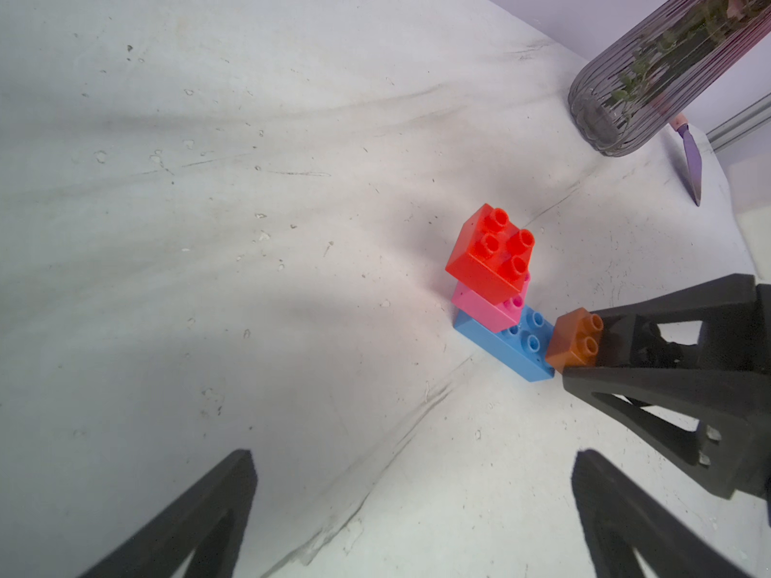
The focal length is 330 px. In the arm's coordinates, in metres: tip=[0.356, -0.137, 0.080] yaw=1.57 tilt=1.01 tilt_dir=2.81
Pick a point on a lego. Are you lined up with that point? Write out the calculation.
Lego: pixel (517, 346)
Where the gripper would land if lowered straight down: (355, 465)
Error right in the picture ~ 0.085 m
Error up in the picture ~ 0.056 m
Picture right, in the arm's axes = (cos(yaw), sin(yaw)) = (cos(1.57), sin(1.57)) = (0.001, 1.000)
Picture up, in the arm's axes = (-sin(yaw), cos(yaw)) = (-1.000, 0.001)
Move = error right * picture right + error up * picture up = 0.085 * (0.001, 1.000) + 0.056 * (-1.000, 0.001) = (-0.056, 0.085) m
Goal = tip + move = (0.356, -0.137) + (-0.056, 0.085) = (0.300, -0.052) m
Length of the move = sqrt((-0.056)**2 + 0.085**2) = 0.102 m
Lined up (within 0.02 m)? 0.102 >= 0.02, so no
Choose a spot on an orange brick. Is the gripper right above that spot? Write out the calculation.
Orange brick: pixel (572, 350)
Where the gripper would land if lowered straight down: (355, 465)
Error right in the picture ~ 0.102 m
Error up in the picture ~ 0.050 m
Picture right, in the arm's axes = (cos(yaw), sin(yaw)) = (cos(1.57), sin(1.57)) = (0.001, 1.000)
Picture up, in the arm's axes = (-sin(yaw), cos(yaw)) = (-1.000, 0.001)
Move = error right * picture right + error up * picture up = 0.102 * (0.001, 1.000) + 0.050 * (-1.000, 0.001) = (-0.050, 0.102) m
Goal = tip + move = (0.356, -0.137) + (-0.050, 0.102) = (0.306, -0.035) m
Length of the move = sqrt((-0.050)**2 + 0.102**2) = 0.114 m
Lined up (within 0.02 m)? 0.114 >= 0.02, so no
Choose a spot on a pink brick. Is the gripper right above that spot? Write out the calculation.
Pink brick: pixel (498, 318)
Where the gripper would land if lowered straight down: (355, 465)
Error right in the picture ~ 0.059 m
Error up in the picture ~ 0.062 m
Picture right, in the arm's axes = (cos(yaw), sin(yaw)) = (cos(1.57), sin(1.57)) = (0.001, 1.000)
Picture up, in the arm's axes = (-sin(yaw), cos(yaw)) = (-1.000, 0.001)
Move = error right * picture right + error up * picture up = 0.059 * (0.001, 1.000) + 0.062 * (-1.000, 0.001) = (-0.062, 0.059) m
Goal = tip + move = (0.356, -0.137) + (-0.062, 0.059) = (0.294, -0.078) m
Length of the move = sqrt((-0.062)**2 + 0.059**2) = 0.086 m
Lined up (within 0.02 m)? 0.086 >= 0.02, so no
